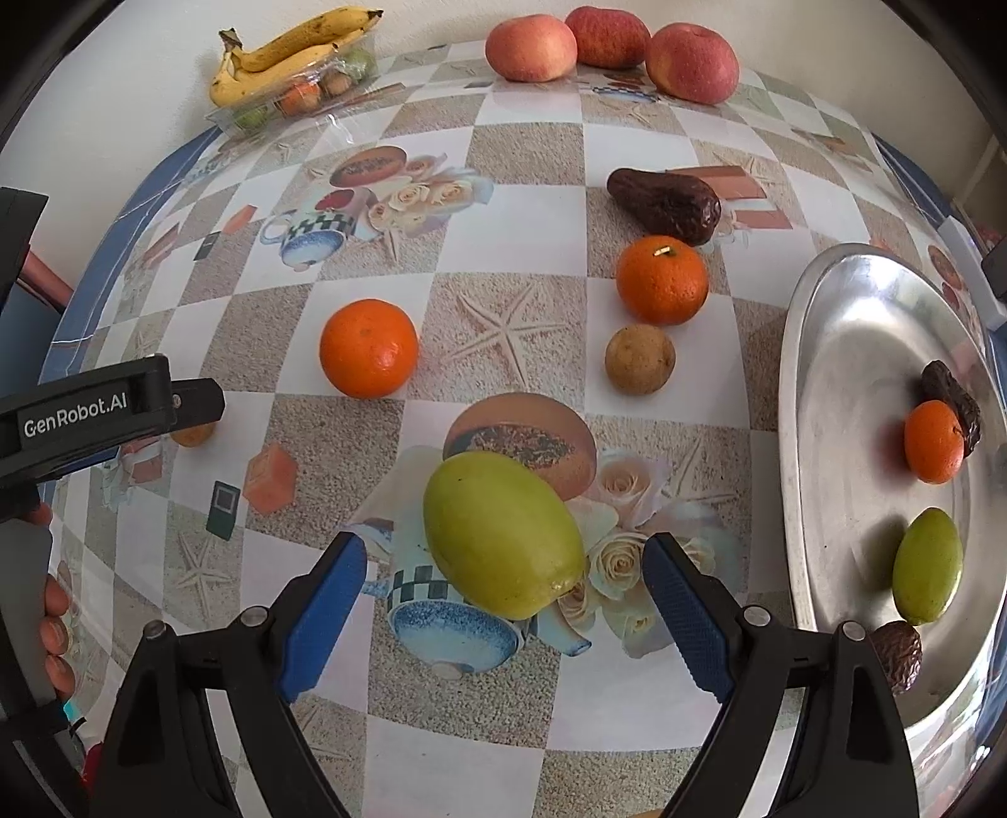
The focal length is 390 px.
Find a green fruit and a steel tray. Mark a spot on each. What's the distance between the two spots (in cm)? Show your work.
Green fruit: pixel (501, 535), depth ≈ 9.3 cm
Steel tray: pixel (826, 441), depth ≈ 11.7 cm
Difference across the image ≈ 13.6 cm
Depth difference = 11.7 - 9.3 = 2.4 cm
Straight-line distance = √(difference across the image² + depth difference²) = √(13.6² + 2.4²) = 13.8 cm
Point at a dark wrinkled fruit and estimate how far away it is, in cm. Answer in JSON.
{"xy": [680, 206], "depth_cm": 12.5}
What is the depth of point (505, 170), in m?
0.171
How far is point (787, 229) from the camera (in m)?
0.143
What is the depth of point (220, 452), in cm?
14.6
